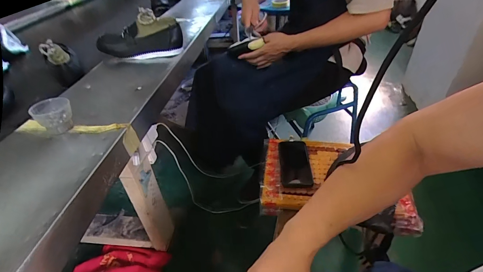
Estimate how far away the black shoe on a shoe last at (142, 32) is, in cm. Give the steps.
Endpoints: (97, 39), (183, 39)
Actual size ≈ 25.3 cm
Size in the image = 183 - 97 = 86 px
Focal length ≈ 270 px
Depth = focal length × actual size / size in the image = 270 × 25.3 / 86 = 79.4 cm
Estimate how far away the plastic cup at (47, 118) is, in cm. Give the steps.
Endpoints: (28, 113), (72, 113)
Actual size ≈ 8.4 cm
Size in the image = 72 - 28 = 44 px
Depth = focal length × actual size / size in the image = 270 × 8.4 / 44 = 51.5 cm
